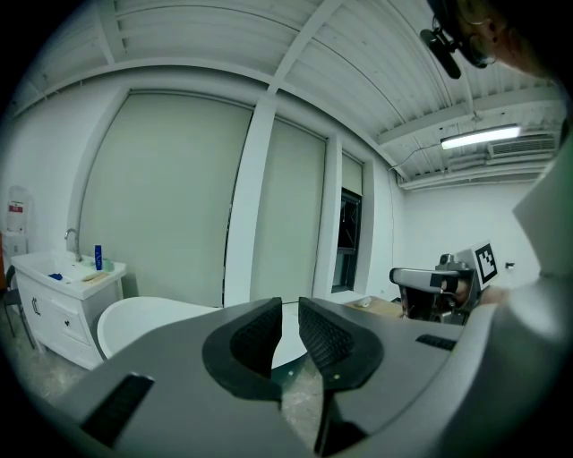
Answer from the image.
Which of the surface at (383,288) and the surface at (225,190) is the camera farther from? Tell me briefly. The surface at (383,288) is further away.
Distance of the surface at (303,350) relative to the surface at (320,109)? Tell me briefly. They're about 2.33m apart.
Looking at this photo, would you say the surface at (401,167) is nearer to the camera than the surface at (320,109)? nope
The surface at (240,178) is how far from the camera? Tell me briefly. 1.01m or so.
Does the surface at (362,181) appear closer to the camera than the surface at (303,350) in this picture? nope
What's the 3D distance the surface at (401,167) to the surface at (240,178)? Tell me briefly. I'd say 2.76m.
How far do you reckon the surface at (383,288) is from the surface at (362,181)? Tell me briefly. Just about 1.83m.
